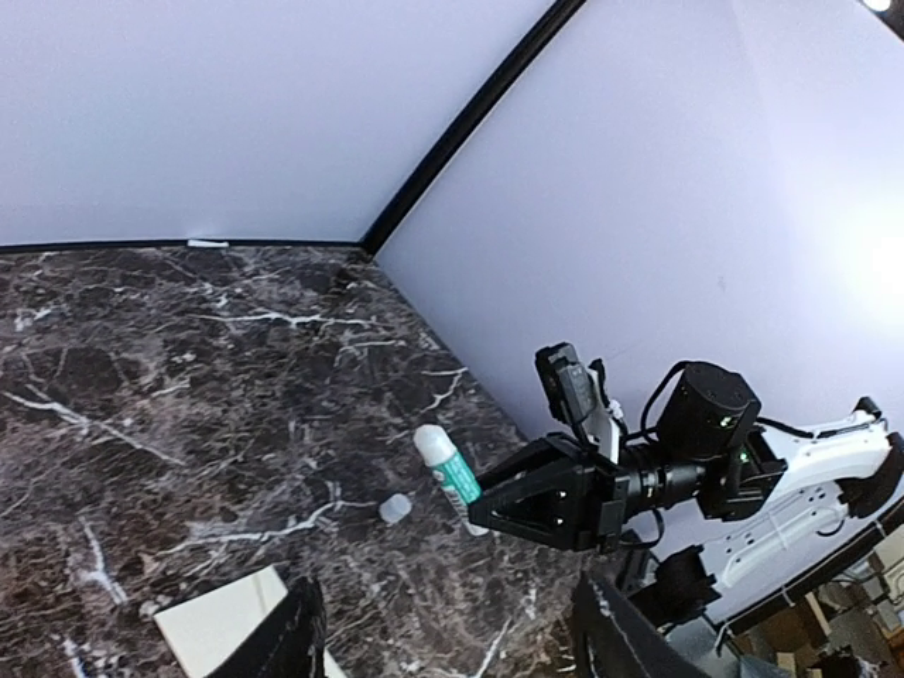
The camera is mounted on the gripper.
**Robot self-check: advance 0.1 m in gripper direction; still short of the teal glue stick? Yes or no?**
Yes

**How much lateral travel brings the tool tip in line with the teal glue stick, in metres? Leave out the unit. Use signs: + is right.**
-0.001

